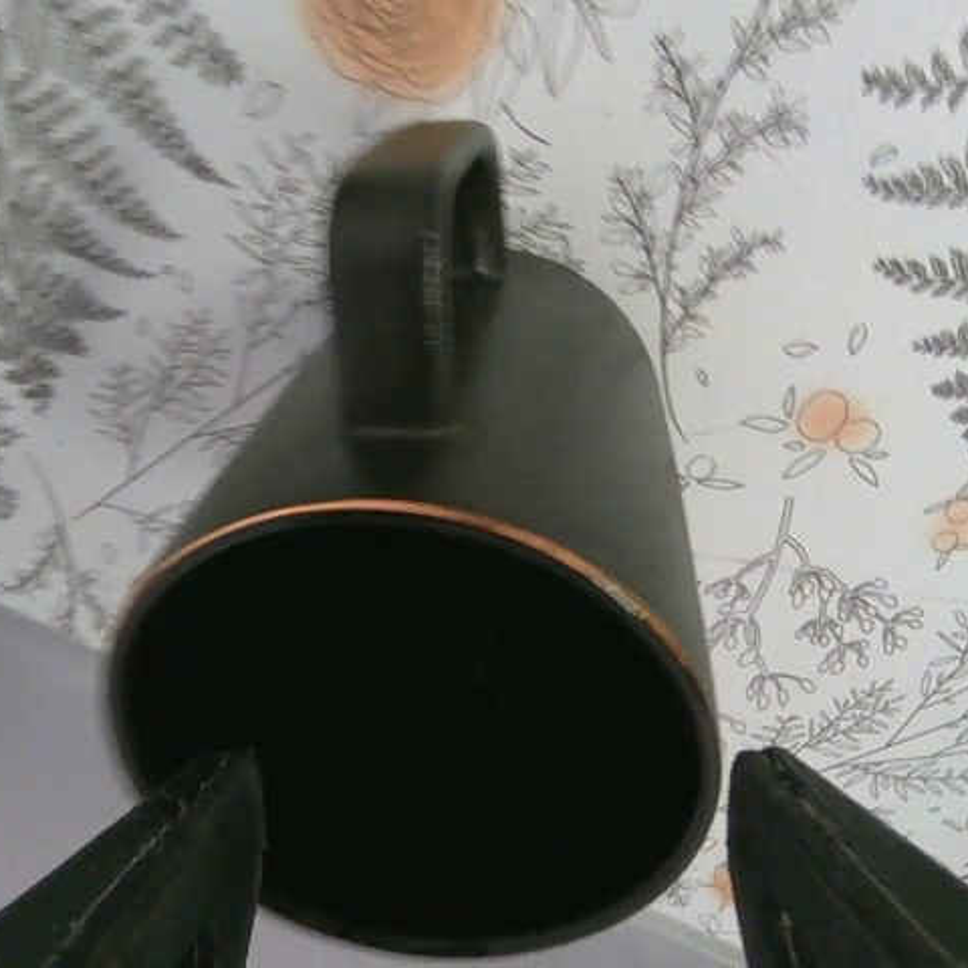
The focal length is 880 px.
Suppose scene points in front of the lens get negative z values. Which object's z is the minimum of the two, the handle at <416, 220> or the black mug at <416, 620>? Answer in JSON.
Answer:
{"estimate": "the black mug"}
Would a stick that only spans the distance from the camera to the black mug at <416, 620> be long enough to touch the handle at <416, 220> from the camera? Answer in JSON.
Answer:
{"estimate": "yes"}
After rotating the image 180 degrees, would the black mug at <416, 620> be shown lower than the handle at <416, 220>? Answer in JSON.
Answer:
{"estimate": "no"}
